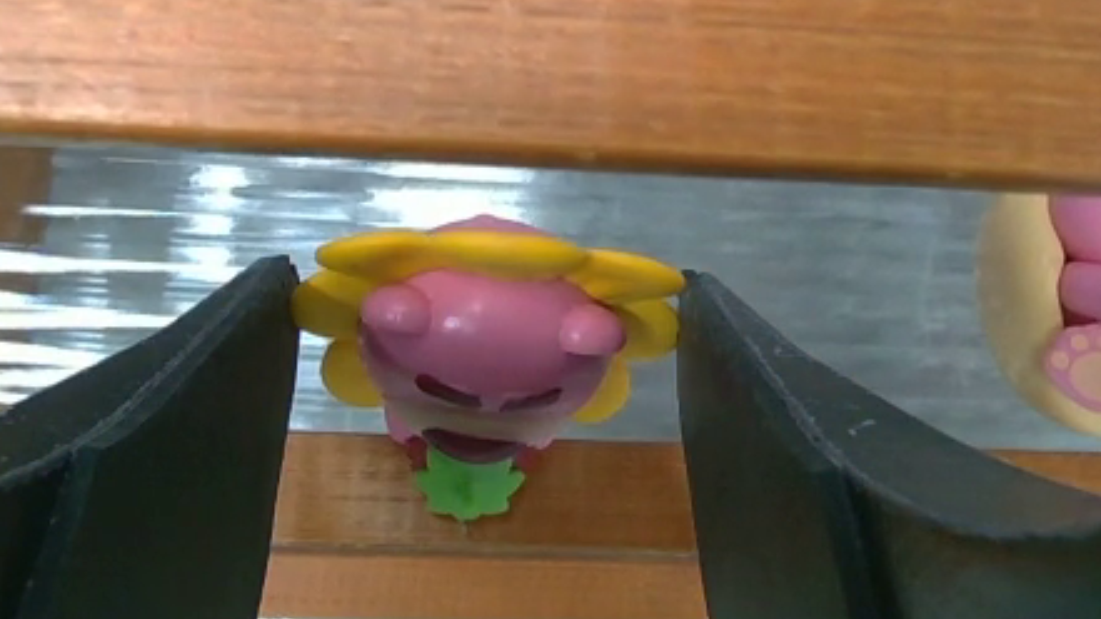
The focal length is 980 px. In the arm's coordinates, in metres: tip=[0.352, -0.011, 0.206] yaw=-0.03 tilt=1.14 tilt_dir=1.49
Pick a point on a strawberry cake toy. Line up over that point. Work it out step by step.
Strawberry cake toy: pixel (490, 330)
Spot straight below the gripper: (494, 289)
Gap right in the picture ~ -0.002 m
Gap up in the picture ~ -0.008 m
Picture right, in the arm's axes = (cos(yaw), sin(yaw)) = (cos(-0.03), sin(-0.03)) = (1.000, -0.030)
Picture up, in the arm's axes = (-sin(yaw), cos(yaw)) = (0.030, 1.000)
Move = gap right * picture right + gap up * picture up = -0.002 * (1.000, -0.030) + (-0.008) * (0.030, 1.000) = (-0.002, -0.008) m
New position = tip + move = (0.352, -0.011) + (-0.002, -0.008) = (0.350, -0.019) m
Distance to move = sqrt((-0.002)**2 + (-0.008)**2) = 0.008 m
Lined up before the move (within 0.02 m)? 0.008 < 0.02, so yes
